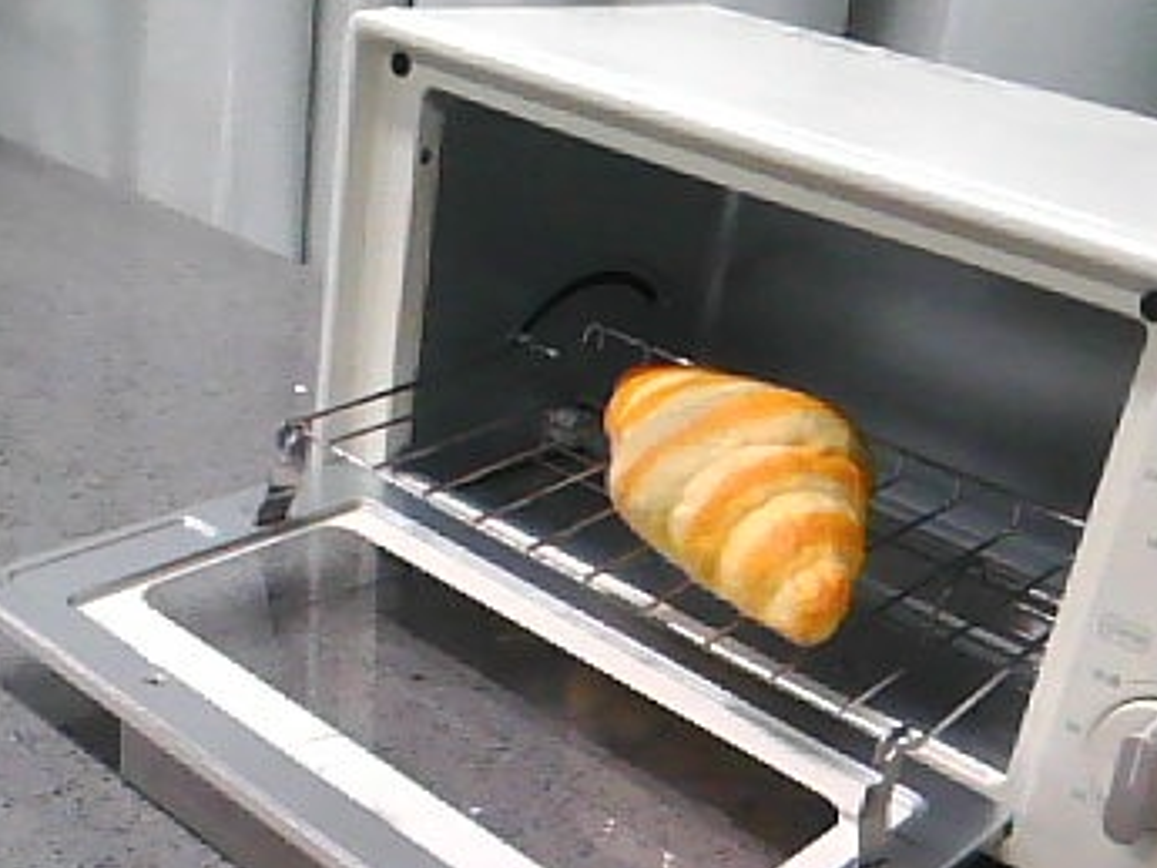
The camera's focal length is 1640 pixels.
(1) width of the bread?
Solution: About 66 millimeters.
